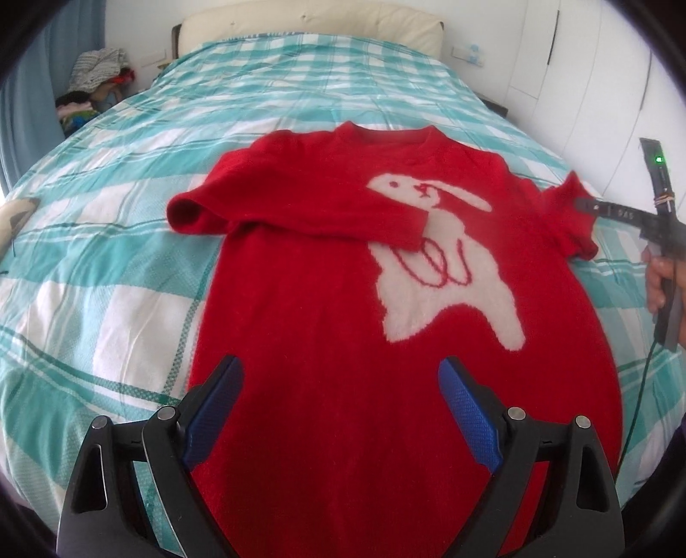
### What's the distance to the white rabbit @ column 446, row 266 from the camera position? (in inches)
7.5 inches

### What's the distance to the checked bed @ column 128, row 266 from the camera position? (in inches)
6.7 inches

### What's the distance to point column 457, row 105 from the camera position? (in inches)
24.1 inches

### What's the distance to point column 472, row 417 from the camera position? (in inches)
3.0 inches

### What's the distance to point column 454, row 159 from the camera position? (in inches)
12.1 inches

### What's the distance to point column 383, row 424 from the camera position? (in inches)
4.7 inches

